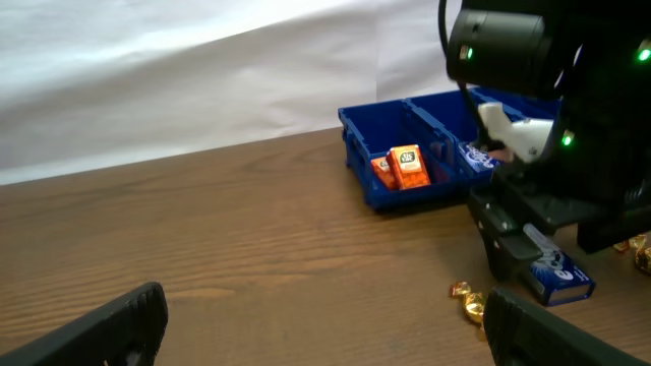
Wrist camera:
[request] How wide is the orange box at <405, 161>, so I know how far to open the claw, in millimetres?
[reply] 37 mm
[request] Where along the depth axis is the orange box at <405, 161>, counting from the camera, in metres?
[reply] 0.39 m
